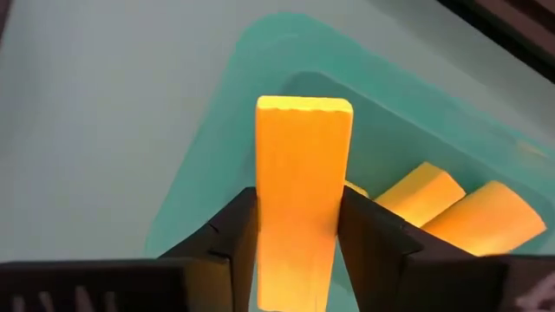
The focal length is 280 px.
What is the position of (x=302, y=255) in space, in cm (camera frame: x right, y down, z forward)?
(1.0, 3.8, 10.6)

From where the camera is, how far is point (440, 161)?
0.16m

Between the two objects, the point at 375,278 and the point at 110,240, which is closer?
the point at 375,278

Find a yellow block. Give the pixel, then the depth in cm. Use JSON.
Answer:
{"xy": [302, 173], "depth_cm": 9.2}

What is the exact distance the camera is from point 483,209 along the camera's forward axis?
13.4 centimetres

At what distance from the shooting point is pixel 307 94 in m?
0.17

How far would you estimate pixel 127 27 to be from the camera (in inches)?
7.36

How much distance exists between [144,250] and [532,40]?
0.27 metres

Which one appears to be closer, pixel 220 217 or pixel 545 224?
pixel 220 217

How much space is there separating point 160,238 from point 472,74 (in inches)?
8.83

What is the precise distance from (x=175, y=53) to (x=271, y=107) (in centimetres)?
12.8

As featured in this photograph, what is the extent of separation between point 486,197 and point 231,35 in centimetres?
16.5

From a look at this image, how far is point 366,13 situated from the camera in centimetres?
15.6

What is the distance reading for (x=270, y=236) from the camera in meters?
0.10

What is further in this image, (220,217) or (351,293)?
(351,293)

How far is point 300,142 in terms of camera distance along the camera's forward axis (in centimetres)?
8.8

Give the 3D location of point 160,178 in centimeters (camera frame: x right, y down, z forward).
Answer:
(-8.1, 1.7, 19.8)

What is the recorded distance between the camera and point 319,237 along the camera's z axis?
0.10 meters
